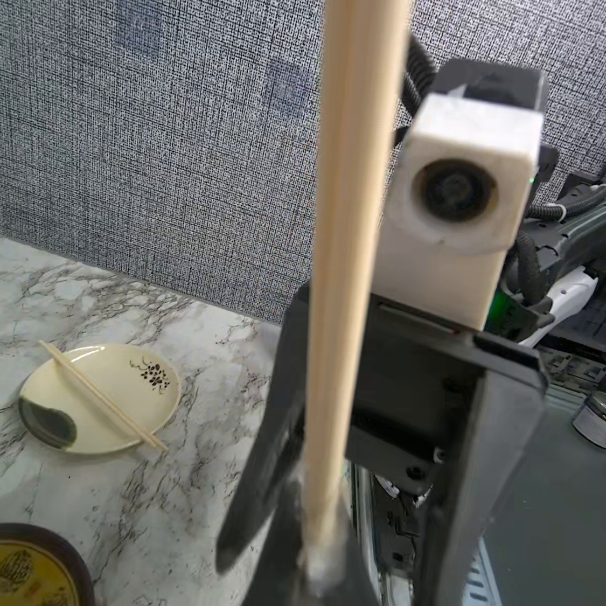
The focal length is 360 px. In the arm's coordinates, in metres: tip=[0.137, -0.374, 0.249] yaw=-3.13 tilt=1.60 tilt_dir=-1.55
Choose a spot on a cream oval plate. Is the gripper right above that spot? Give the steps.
Cream oval plate: at (65, 418)
Spot straight below the gripper: below the picture
Error right in the picture ≈ -0.173 m
Error up in the picture ≈ 0.202 m
Picture right, in the arm's axes = (cos(yaw), sin(yaw)) = (cos(-3.13), sin(-3.13)) = (-1.000, -0.012)
Picture up, in the arm's axes = (-sin(yaw), cos(yaw)) = (0.012, -1.000)
Move = error right × picture right + error up × picture up = -0.173 × (-1.000, -0.012) + 0.202 × (0.012, -1.000) = (0.175, -0.200) m
New position = tip + move = (0.137, -0.374) + (0.175, -0.200) = (0.312, -0.574) m
Length of the move = √(0.175² + (-0.200)²) = 0.266 m
Lined up (within 0.02 m)? 0.266 ≥ 0.02, so no
